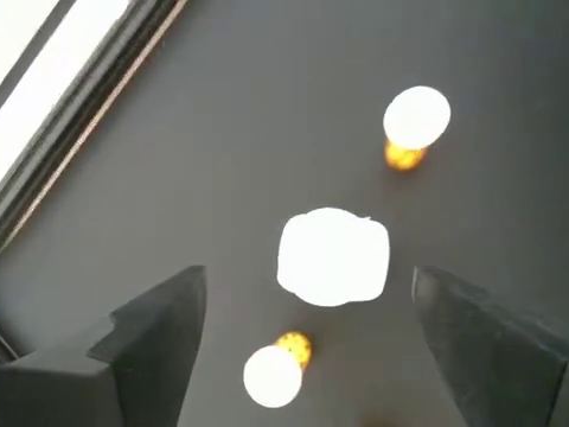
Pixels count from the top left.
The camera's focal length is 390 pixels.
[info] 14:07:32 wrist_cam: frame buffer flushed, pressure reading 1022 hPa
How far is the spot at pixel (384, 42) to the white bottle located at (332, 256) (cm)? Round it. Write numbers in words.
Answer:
Sixteen centimetres.
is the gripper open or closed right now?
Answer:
it's open
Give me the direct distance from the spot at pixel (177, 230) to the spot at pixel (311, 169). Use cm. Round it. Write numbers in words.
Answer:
Ten centimetres.
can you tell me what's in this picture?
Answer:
a dark grey surface seen from above, with two orange things with round white tops, a white blob between them, and dark gripper fingers at the bottom edge.
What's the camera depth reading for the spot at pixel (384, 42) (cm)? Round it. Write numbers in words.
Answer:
Twenty-five centimetres.
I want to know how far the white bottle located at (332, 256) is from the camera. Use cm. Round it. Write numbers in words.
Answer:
Sixteen centimetres.
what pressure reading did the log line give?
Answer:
the log gave a pressure of 1022 hPa.
